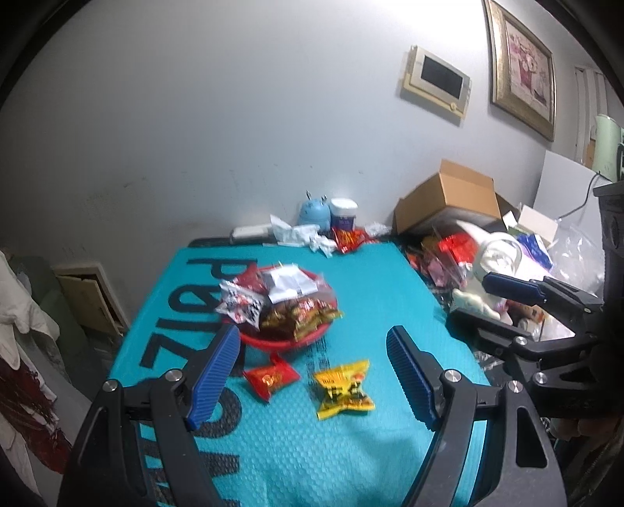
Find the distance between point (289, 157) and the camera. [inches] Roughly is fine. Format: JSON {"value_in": 23}
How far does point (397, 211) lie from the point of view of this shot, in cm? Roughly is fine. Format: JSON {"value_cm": 68}
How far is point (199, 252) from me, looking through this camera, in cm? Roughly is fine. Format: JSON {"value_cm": 57}
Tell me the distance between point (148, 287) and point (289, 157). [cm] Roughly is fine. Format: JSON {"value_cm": 68}
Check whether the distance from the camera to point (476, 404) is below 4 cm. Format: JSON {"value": false}
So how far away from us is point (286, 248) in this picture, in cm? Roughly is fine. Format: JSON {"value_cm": 60}
